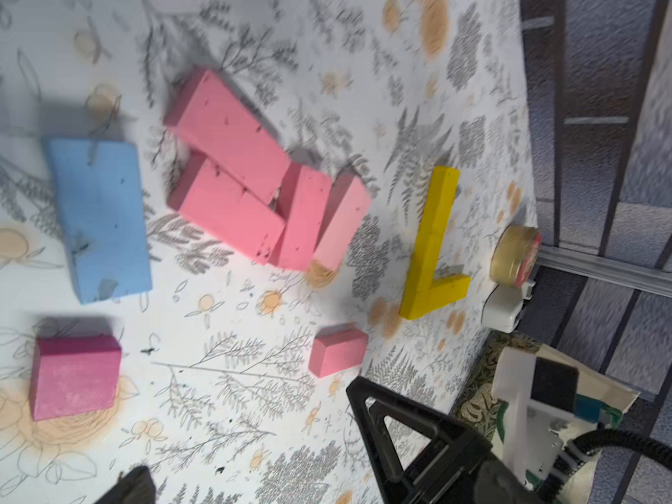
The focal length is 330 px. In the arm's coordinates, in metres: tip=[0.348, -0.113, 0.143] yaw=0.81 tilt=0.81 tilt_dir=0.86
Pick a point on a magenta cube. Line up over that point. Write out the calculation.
Magenta cube: pixel (72, 376)
Spot straight below the gripper: (143, 326)
Offset right in the picture ≈ -0.035 m
Offset up in the picture ≈ -0.003 m
Picture right, in the arm's axes = (cos(yaw), sin(yaw)) = (cos(0.81), sin(0.81)) = (0.689, 0.724)
Picture up, in the arm's axes = (-sin(yaw), cos(yaw)) = (-0.724, 0.689)
Move = offset right * picture right + offset up * picture up = -0.035 * (0.689, 0.724) + (-0.003) * (-0.724, 0.689) = (-0.022, -0.027) m
New position = tip + move = (0.348, -0.113) + (-0.022, -0.027) = (0.326, -0.140) m
Length of the move = sqrt((-0.022)^2 + (-0.027)^2) = 0.035 m
Lined up already (within 0.02 m)? 0.035 >= 0.02, so no
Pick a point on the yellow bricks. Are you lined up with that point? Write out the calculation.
Yellow bricks: pixel (433, 244)
Spot straight below the gripper: (143, 326)
Offset right in the picture ≈ 0.275 m
Offset up in the picture ≈ -0.016 m (measured parallel to the ground, though from here the point appears above the landing spot)
Picture right, in the arm's axes = (cos(yaw), sin(yaw)) = (cos(0.81), sin(0.81)) = (0.689, 0.724)
Picture up, in the arm's axes = (-sin(yaw), cos(yaw)) = (-0.724, 0.689)
Move = offset right * picture right + offset up * picture up = 0.275 * (0.689, 0.724) + (-0.016) * (-0.724, 0.689) = (0.201, 0.188) m
New position = tip + move = (0.348, -0.113) + (0.201, 0.188) = (0.549, 0.075) m
Length of the move = sqrt(0.201^2 + 0.188^2) = 0.275 m
Lined up (within 0.02 m)? 0.275 >= 0.02, so no
